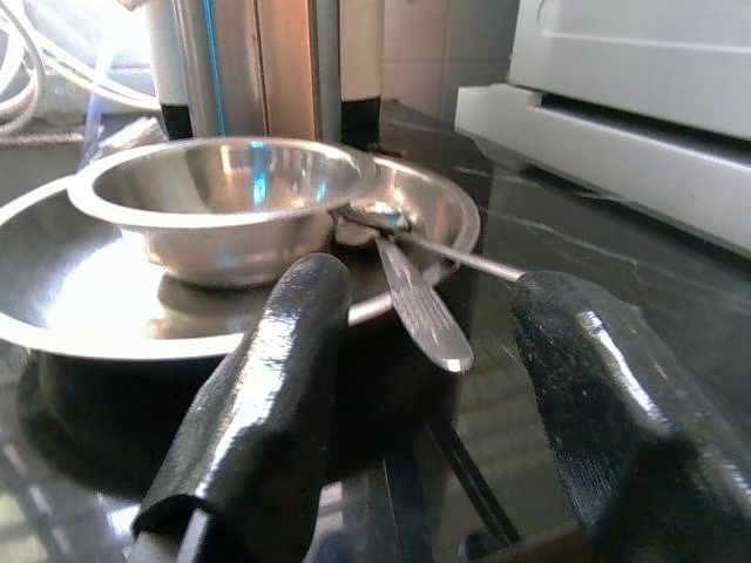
In the real world, how wide is the smaller steel bowl at x=160, y=188?
a: 54 mm b: 87 mm
Answer:
b: 87 mm
Quick one: the smaller steel bowl at x=160, y=188 or the utensil at x=428, y=321, which is farther out from the camera?
a: the utensil b: the smaller steel bowl
Answer:
b: the smaller steel bowl
